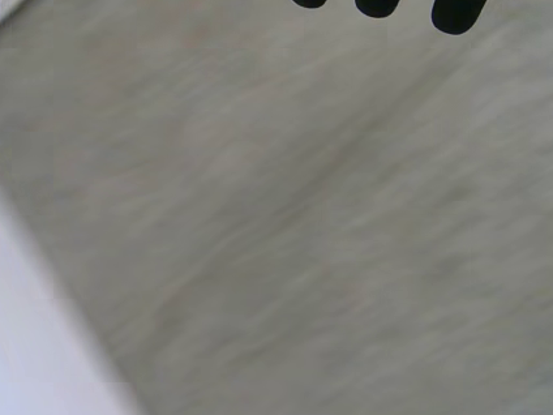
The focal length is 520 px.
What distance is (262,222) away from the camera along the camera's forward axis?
0.652m

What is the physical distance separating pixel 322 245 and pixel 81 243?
33.3 cm

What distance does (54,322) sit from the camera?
0.605 meters

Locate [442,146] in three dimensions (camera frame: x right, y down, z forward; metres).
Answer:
(0.195, -0.072, 0.633)

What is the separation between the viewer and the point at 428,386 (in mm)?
568

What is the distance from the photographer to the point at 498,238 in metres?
0.594

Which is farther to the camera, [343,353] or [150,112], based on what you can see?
[150,112]

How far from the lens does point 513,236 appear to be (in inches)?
23.32

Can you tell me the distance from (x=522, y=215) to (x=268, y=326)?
0.309 metres

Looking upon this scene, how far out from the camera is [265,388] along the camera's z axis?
59.9cm

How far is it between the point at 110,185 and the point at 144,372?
0.259 metres

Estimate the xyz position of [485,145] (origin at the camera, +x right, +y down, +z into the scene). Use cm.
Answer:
(24.1, -7.2, 62.4)

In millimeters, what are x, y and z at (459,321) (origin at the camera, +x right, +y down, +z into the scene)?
(194, 122, 579)

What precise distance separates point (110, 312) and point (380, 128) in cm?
41.9

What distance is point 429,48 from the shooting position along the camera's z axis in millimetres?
669

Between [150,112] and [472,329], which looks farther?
[150,112]

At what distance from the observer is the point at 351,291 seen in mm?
609

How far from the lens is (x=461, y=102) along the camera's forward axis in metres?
0.644

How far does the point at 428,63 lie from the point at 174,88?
13.57 inches

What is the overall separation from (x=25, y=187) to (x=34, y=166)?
0.114 feet
